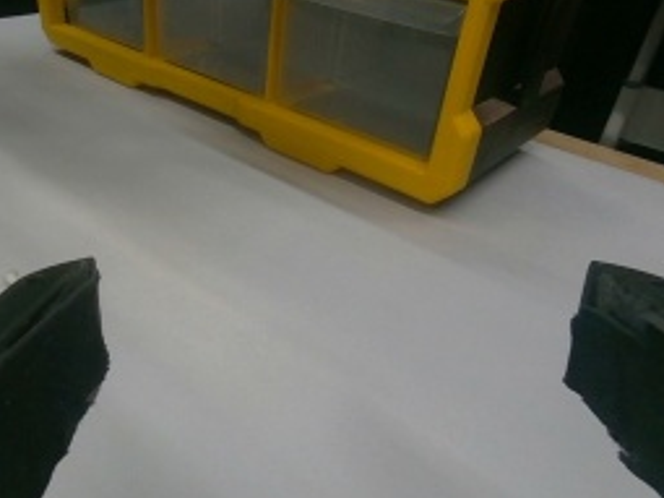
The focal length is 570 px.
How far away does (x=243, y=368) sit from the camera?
0.20 metres

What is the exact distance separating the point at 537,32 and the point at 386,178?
113 millimetres

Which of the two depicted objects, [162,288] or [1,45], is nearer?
[162,288]

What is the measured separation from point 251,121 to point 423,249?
0.15m

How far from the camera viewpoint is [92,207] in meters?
0.28

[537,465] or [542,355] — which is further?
[542,355]

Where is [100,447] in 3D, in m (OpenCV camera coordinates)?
(-0.071, 0.061, 0.166)

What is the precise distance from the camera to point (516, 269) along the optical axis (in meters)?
0.28

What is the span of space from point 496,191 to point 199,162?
0.18m

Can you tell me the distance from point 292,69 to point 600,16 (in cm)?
143.7

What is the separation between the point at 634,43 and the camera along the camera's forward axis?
1488mm

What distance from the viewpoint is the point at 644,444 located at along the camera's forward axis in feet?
0.26

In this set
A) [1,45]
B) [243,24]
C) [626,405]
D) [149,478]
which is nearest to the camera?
[626,405]

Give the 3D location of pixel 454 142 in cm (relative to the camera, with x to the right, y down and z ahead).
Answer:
(6.0, -5.3, 28.7)

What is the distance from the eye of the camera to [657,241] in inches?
12.70

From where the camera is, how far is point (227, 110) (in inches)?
14.72

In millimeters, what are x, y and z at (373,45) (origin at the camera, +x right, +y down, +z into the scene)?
(21, -108, 305)

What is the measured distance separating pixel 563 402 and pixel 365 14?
7.95 inches

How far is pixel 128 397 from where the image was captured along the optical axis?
7.23 inches

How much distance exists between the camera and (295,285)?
247mm

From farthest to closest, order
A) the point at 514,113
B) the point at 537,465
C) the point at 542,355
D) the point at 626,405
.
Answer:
1. the point at 514,113
2. the point at 542,355
3. the point at 537,465
4. the point at 626,405

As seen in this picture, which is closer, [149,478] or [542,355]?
[149,478]

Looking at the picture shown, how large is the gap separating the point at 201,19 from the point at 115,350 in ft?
0.85
